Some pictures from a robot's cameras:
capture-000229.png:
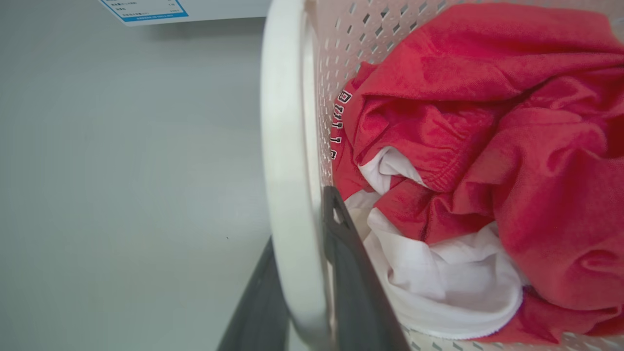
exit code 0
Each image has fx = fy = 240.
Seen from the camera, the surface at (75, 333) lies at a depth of 0.214 meters.
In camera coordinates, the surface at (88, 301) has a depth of 0.218 meters.
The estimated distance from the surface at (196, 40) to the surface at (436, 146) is 0.254 meters.
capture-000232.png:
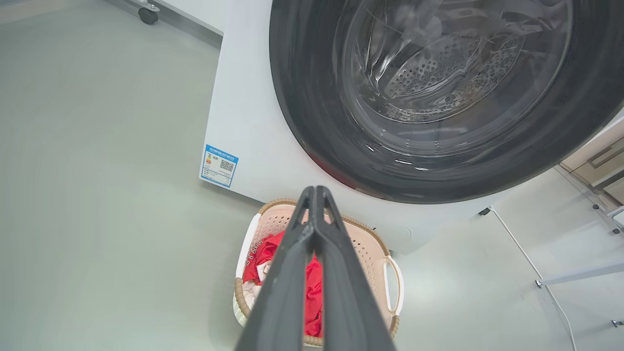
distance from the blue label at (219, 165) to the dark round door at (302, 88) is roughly 0.273 meters
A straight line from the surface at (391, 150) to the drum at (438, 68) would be 0.145 meters long.
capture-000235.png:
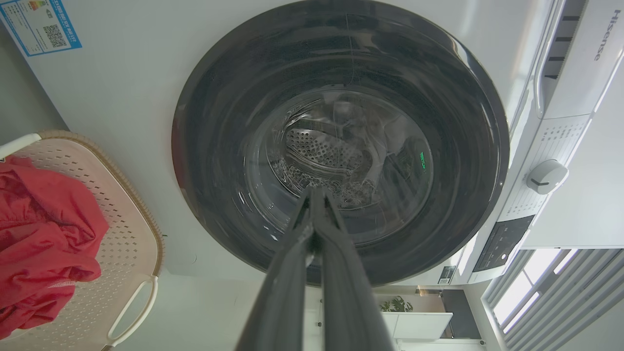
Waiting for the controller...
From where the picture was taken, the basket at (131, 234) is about 0.422 meters away.
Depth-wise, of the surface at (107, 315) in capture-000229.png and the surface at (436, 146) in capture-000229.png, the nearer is the surface at (436, 146) in capture-000229.png.
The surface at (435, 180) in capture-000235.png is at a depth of 0.352 meters.
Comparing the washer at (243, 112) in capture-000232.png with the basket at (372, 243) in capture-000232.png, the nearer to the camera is the washer.
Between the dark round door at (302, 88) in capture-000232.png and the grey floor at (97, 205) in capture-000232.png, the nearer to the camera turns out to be the dark round door.
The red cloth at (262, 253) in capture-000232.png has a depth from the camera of 0.485 meters.
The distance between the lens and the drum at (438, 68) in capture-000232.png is 0.360 meters.
